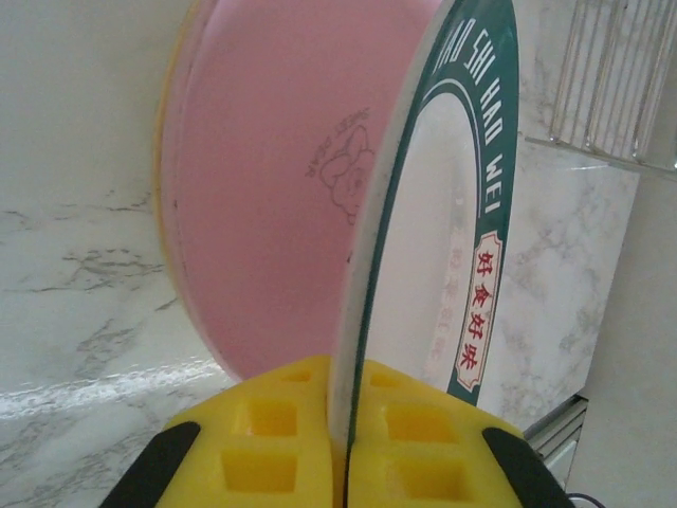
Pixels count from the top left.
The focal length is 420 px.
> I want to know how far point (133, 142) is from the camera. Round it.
Maybe 13 centimeters.
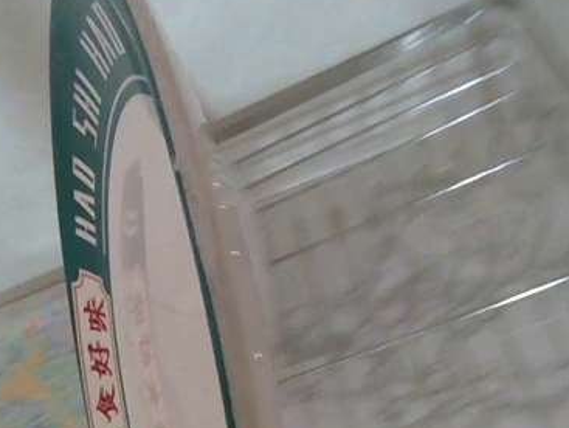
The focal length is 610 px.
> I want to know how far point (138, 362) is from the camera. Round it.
Maybe 19 centimeters.
